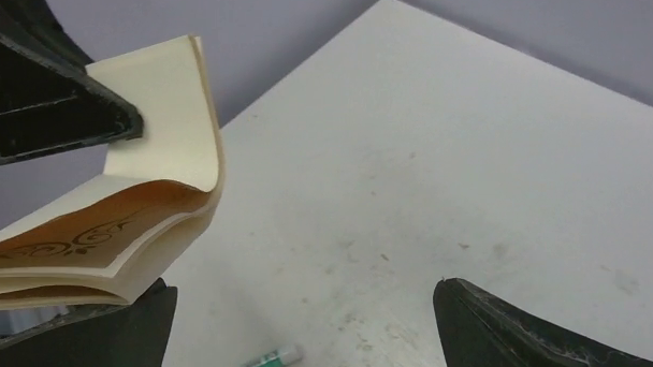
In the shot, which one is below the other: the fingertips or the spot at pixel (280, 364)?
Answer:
the spot at pixel (280, 364)
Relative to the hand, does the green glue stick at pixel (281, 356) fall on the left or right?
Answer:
left
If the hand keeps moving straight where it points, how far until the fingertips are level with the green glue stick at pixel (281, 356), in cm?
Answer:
14.8
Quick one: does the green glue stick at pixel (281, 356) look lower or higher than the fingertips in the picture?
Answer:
lower
